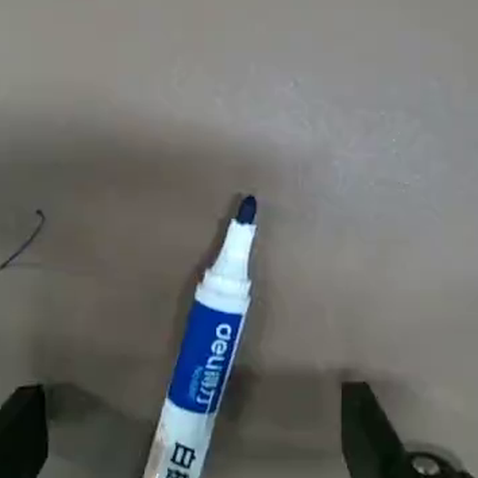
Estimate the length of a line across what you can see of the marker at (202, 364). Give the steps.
Physical span: about 1.5 cm
Edges: (177, 357), (230, 372)
Span in pixels = sqrt((230 - 177)^2 + (372 - 357)^2) = 55 px
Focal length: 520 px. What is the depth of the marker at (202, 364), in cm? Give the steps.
Depth = focal length * physical span / span in pixels = 520 * 1.5 / 55 = 14.2 cm
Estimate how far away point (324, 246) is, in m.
0.15
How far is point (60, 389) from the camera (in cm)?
14.8
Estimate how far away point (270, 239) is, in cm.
14.6
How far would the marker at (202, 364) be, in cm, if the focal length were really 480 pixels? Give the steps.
Depth = focal length * physical span / span in pixels = 480 * 1.5 / 55 = 13.1 cm
